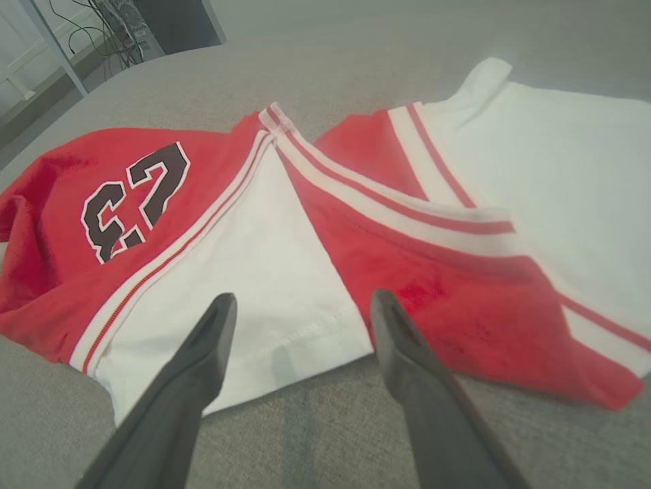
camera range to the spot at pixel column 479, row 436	6.6 centimetres
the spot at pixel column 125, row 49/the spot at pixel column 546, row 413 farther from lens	the spot at pixel column 125, row 49
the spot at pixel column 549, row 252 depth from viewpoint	13.1 centimetres
